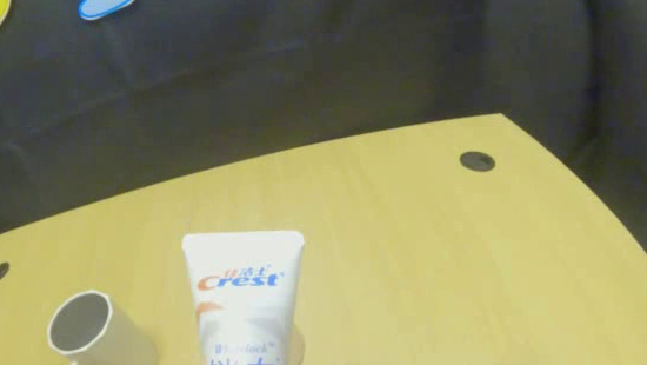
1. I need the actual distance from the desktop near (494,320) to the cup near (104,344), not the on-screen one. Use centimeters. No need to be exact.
34 cm
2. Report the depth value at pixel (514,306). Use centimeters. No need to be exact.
31 cm
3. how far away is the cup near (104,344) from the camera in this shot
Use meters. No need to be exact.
0.23 m
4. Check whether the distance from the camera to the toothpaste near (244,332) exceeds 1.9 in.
yes
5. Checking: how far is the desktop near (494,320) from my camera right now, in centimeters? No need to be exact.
30 cm
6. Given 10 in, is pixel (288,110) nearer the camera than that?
no
